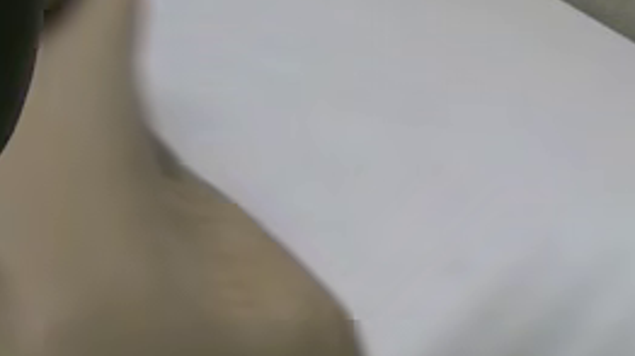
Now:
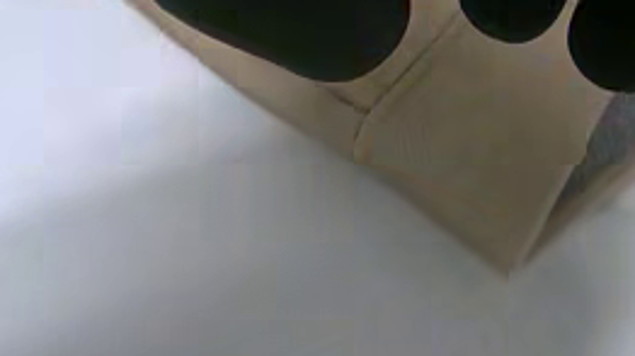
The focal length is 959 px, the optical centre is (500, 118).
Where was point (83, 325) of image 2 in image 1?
out of view
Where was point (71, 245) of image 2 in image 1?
out of view
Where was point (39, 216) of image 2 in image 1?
out of view
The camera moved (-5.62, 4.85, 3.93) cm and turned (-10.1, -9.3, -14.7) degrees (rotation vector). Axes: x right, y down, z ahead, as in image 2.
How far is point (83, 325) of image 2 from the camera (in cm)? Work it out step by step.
Match in image 1: out of view, so can't triangulate
Estimated depth ≈ 27.6 cm
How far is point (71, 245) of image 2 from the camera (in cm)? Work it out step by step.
Match in image 1: out of view, so can't triangulate
Estimated depth ≈ 28.4 cm
